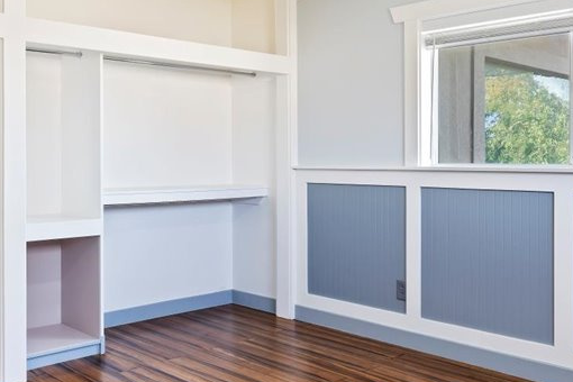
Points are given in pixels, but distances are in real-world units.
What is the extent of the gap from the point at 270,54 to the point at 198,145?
36.6 inches

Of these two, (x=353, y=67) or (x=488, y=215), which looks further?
(x=353, y=67)

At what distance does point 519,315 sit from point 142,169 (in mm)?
2814

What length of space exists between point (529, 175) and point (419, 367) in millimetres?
1299

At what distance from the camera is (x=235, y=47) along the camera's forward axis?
537 centimetres

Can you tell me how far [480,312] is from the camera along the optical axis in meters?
3.87

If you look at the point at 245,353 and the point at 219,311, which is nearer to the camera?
the point at 245,353

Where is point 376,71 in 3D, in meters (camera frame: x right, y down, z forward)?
(0.62, -0.82, 4.39)

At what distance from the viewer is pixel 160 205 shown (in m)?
4.98

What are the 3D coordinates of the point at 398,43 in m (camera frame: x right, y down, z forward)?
(0.74, -0.98, 4.25)

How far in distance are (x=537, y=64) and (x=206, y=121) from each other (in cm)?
262

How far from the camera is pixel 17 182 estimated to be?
3.65m

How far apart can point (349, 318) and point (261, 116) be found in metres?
1.71

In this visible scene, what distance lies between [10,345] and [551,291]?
9.65 ft

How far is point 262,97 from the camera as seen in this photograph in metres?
5.15

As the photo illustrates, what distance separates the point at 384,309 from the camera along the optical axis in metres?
4.42

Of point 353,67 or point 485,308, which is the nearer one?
point 485,308

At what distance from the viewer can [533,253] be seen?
360 cm

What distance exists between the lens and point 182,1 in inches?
197

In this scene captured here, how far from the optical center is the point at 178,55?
4278mm

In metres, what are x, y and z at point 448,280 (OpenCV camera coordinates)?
(1.01, 0.55, 4.02)
